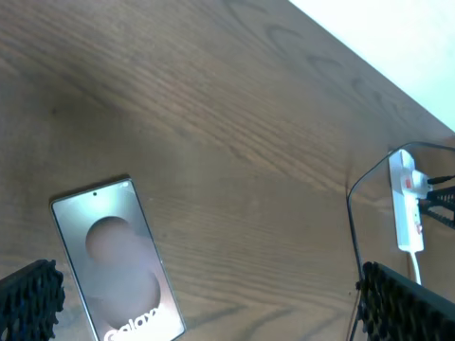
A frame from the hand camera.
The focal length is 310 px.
The distance from the fingertips to the phone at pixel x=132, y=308 is 22.2 centimetres.
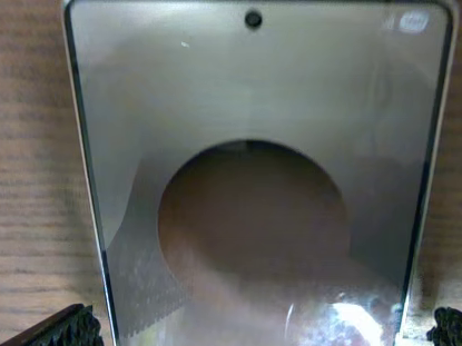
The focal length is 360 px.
The distance from the fingertips to the phone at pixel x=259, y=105 is 5.7 centimetres.
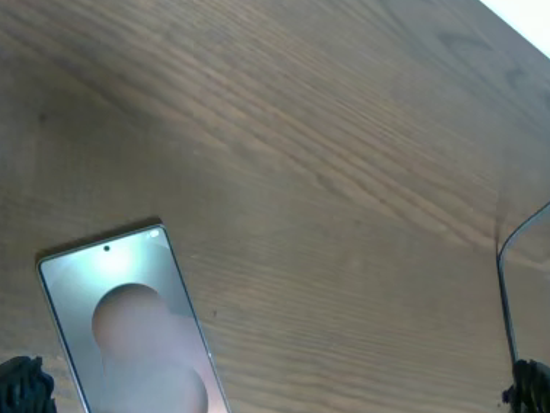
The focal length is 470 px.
The distance from the fingertips to the phone is 20.9 centimetres.
